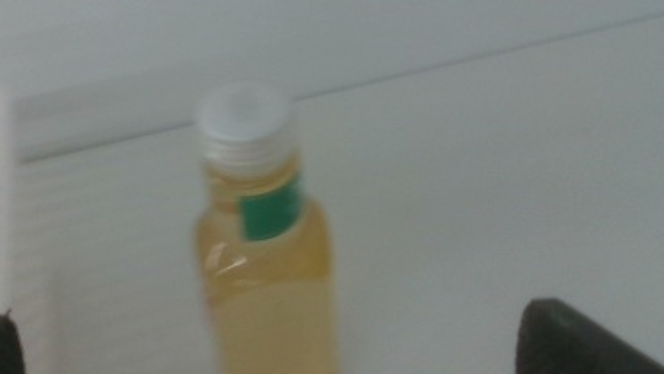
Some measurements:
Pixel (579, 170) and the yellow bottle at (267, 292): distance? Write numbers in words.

Thirty-one centimetres

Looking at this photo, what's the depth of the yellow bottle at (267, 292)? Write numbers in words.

Thirty-four centimetres

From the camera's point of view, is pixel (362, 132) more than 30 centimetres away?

Yes

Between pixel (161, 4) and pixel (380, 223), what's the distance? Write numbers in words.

Twenty-one centimetres

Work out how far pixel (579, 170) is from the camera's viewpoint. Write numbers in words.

Fifty-eight centimetres

